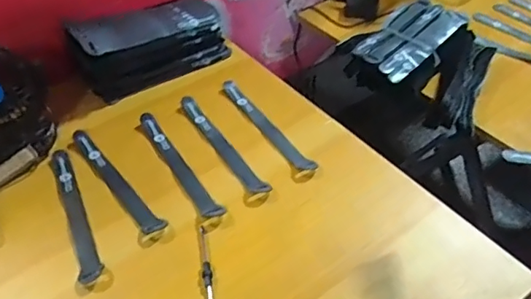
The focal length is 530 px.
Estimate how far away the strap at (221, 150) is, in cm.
64.7
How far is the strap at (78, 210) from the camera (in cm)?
57.7
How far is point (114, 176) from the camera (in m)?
0.60
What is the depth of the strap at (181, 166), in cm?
62.4
